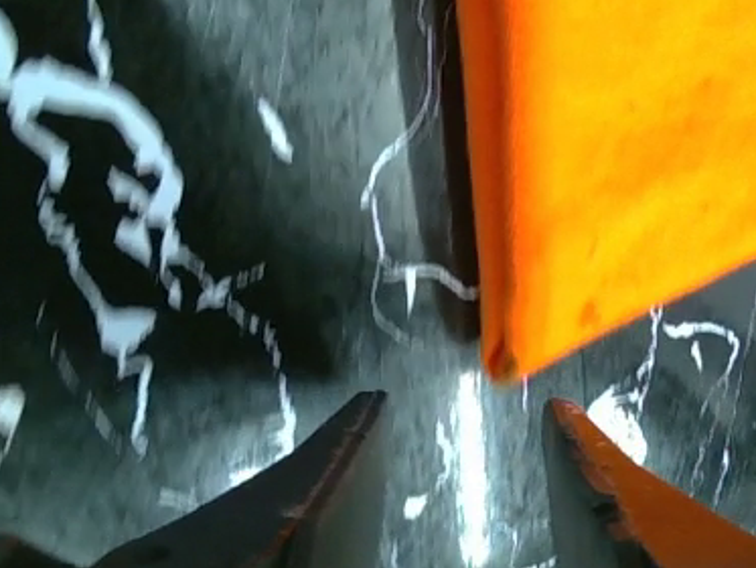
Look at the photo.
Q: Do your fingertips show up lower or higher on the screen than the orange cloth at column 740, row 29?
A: Lower.
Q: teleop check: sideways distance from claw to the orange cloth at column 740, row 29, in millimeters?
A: Right by 53 mm.
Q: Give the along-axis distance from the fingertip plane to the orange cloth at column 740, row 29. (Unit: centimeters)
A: 6.0 cm.
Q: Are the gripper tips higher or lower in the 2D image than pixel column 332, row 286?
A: Lower.
